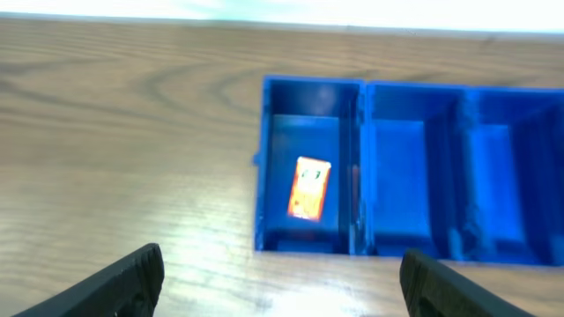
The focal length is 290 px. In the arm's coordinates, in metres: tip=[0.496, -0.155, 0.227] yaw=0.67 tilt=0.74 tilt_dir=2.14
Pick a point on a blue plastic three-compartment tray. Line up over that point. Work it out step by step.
Blue plastic three-compartment tray: pixel (443, 152)
Where the gripper would land: (268, 246)
Error right in the picture: about 0.181 m
Error up in the picture: about 0.101 m
Picture right, in the arm's axes = (cos(yaw), sin(yaw)) = (cos(0.67), sin(0.67)) = (0.784, 0.621)
Picture up, in the arm's axes = (-sin(yaw), cos(yaw)) = (-0.621, 0.784)
Move = error right * picture right + error up * picture up = 0.181 * (0.784, 0.621) + 0.101 * (-0.621, 0.784) = (0.079, 0.192) m
Goal = tip + move = (0.496, -0.155) + (0.079, 0.192) = (0.575, 0.037) m
Length of the move = sqrt(0.079^2 + 0.192^2) = 0.208 m
Lined up before moving (within 0.02 m)? 0.208 >= 0.02, so no
